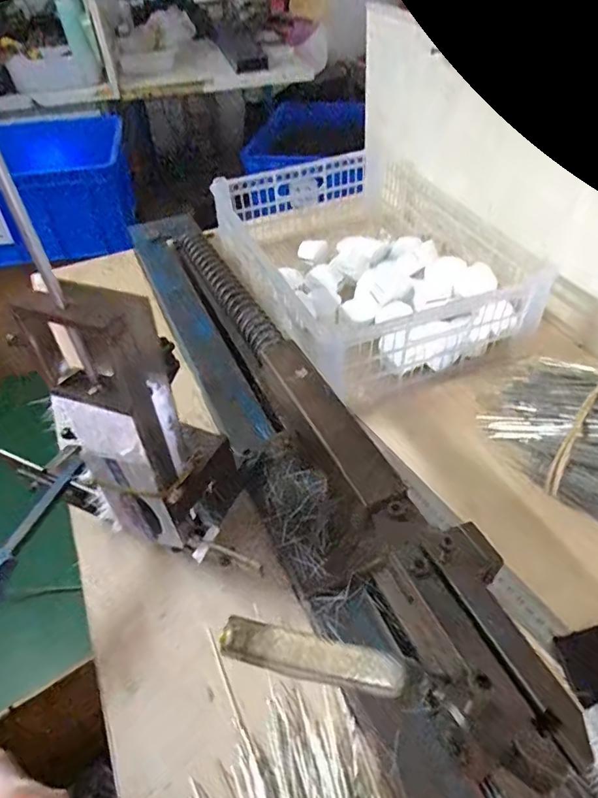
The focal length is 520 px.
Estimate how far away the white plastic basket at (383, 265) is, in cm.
67.8
